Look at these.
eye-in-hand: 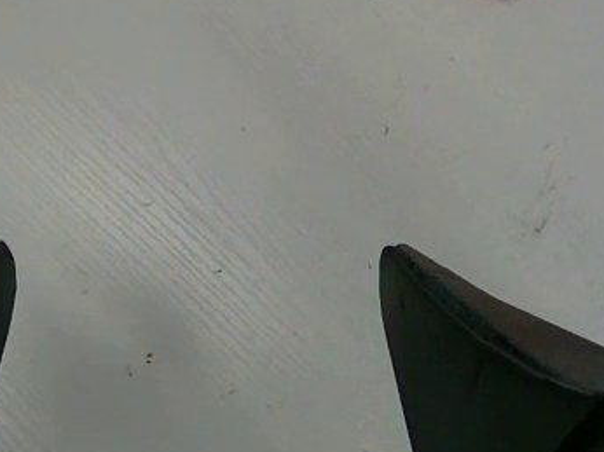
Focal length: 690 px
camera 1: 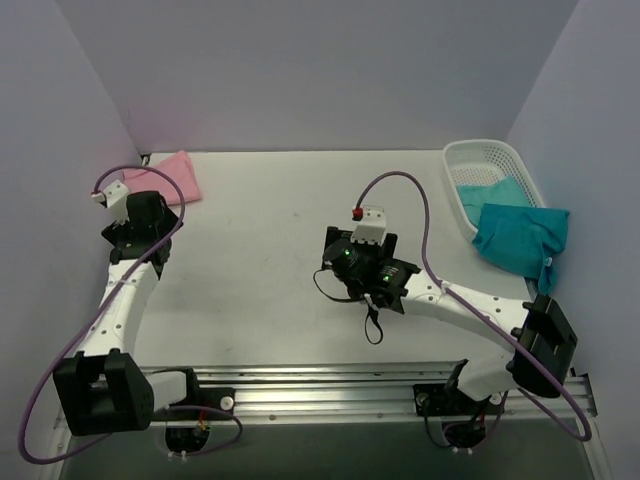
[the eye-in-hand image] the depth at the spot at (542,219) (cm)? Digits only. 37.5
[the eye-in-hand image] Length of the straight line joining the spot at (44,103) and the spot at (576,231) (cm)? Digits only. 28.0
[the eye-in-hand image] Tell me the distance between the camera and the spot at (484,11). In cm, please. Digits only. 37.3
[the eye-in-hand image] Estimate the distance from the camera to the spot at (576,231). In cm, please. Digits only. 38.1
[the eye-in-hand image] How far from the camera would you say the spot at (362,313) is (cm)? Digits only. 34.5
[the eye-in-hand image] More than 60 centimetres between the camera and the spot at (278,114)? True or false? False
